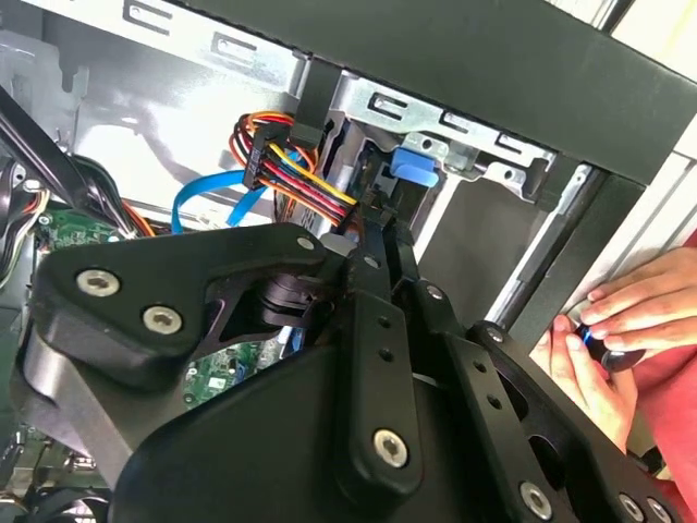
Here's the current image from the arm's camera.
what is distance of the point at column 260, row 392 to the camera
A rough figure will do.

About 7 centimetres.

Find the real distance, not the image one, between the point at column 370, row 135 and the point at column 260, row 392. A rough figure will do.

About 11 centimetres.

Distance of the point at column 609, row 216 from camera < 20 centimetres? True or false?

True.

